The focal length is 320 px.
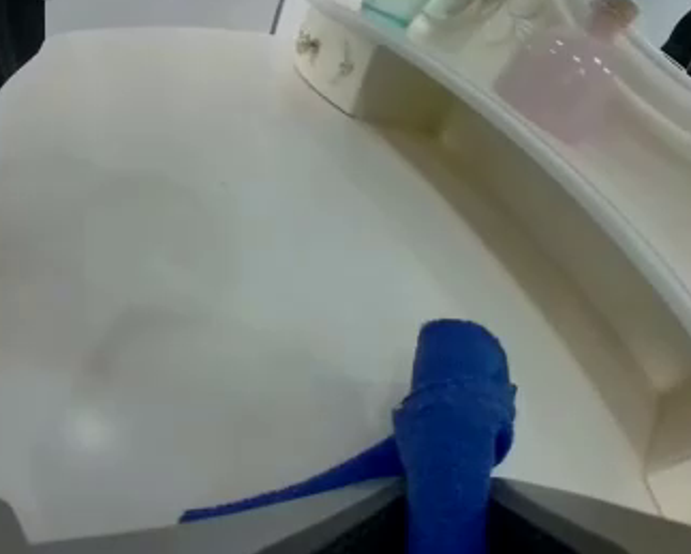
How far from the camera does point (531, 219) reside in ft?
0.835

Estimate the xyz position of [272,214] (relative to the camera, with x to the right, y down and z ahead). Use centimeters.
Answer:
(-4.2, -3.5, 19.3)

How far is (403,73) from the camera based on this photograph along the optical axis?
282 millimetres

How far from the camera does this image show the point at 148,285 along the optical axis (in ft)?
0.471

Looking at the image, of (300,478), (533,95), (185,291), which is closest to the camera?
(300,478)

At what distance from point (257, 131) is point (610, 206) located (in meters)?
0.247

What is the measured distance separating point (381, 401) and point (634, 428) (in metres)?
0.178

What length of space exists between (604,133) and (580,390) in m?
0.206

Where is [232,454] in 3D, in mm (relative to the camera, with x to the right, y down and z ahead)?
(-43, 60, 106)

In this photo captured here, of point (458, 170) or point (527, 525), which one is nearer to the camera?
point (527, 525)

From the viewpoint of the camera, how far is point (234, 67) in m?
0.337

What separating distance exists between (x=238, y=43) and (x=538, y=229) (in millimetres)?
439

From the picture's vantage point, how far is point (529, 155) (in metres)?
0.158

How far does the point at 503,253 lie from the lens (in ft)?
0.751

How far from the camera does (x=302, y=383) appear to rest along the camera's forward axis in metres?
0.130

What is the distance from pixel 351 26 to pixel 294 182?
165 mm

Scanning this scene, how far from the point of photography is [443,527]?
6.7 centimetres

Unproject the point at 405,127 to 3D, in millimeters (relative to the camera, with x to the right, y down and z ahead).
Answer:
(57, -160, 331)

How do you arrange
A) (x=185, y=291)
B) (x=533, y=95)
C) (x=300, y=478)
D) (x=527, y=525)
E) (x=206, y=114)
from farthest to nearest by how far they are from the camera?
(x=206, y=114), (x=533, y=95), (x=185, y=291), (x=300, y=478), (x=527, y=525)

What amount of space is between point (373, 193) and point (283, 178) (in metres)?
0.062

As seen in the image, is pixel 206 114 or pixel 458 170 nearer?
pixel 206 114

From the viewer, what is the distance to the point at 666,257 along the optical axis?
10.5 cm

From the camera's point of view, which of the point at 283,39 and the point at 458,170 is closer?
the point at 458,170
